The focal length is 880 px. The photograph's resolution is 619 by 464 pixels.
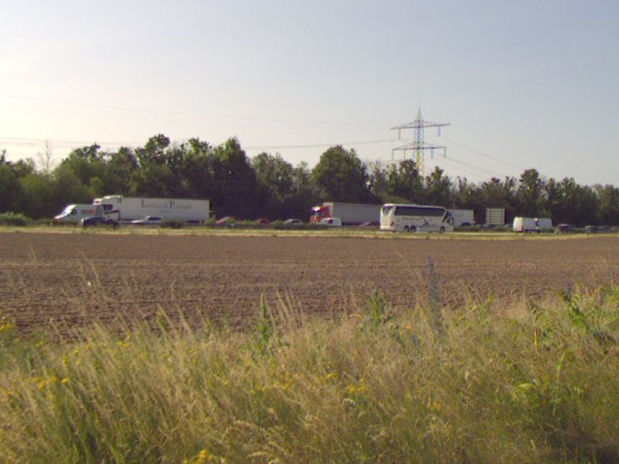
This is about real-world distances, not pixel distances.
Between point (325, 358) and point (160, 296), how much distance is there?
28.3 feet

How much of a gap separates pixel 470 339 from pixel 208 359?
2.07 meters

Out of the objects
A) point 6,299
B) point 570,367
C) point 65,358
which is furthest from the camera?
point 6,299

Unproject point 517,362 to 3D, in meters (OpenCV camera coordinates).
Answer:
(1.72, 1.04, 7.39)

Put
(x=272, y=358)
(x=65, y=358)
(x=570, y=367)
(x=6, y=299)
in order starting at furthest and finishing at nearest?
(x=6, y=299), (x=570, y=367), (x=272, y=358), (x=65, y=358)

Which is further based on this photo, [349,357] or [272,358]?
[349,357]

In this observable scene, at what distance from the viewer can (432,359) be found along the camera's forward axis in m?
6.60

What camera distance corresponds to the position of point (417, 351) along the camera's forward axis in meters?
7.26

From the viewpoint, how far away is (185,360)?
6410 mm

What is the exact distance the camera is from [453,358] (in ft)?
22.4

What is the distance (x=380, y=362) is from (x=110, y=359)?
95.2 inches

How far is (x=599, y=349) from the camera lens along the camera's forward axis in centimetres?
808

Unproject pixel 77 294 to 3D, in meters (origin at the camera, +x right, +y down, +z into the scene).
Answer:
(-3.88, 1.00, 14.68)

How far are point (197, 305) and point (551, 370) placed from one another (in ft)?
23.8

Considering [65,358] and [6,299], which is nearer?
[65,358]

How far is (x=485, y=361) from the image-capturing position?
7.02m

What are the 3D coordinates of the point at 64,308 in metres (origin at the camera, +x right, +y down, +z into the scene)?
(-3.47, 1.04, 12.47)

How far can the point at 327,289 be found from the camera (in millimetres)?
18153

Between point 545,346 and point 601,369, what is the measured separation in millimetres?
730

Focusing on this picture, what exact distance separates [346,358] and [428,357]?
0.65 meters

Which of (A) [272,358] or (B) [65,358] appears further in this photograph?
(A) [272,358]

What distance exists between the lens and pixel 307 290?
1744cm

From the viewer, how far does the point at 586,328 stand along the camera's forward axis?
843cm
